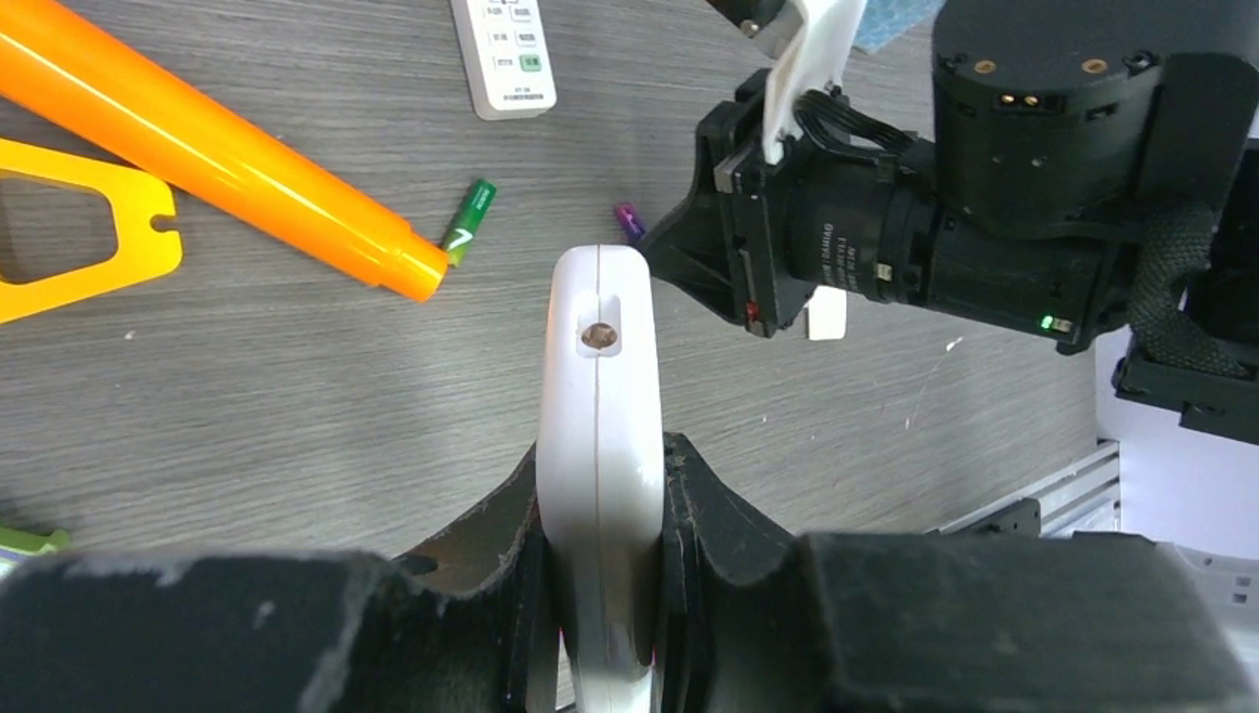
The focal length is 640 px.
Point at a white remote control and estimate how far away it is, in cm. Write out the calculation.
Location: (526, 80)
Endpoints: (465, 64), (545, 47)
Size in pixels = √((545 − 465)² + (64 − 47)²) = 82 px
True size ≈ 3.8 cm
Distance = focal length × true size / size in pixels = 640 × 3.8 / 82 = 29.7 cm
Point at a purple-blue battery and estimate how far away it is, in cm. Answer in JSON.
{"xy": [627, 216], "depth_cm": 34.7}
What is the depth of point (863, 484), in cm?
47.7
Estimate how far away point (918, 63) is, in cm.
49.7
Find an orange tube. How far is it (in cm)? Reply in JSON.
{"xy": [76, 75], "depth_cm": 19.7}
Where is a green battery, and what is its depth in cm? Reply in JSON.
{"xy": [465, 223], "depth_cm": 29.3}
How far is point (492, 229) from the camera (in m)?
0.310
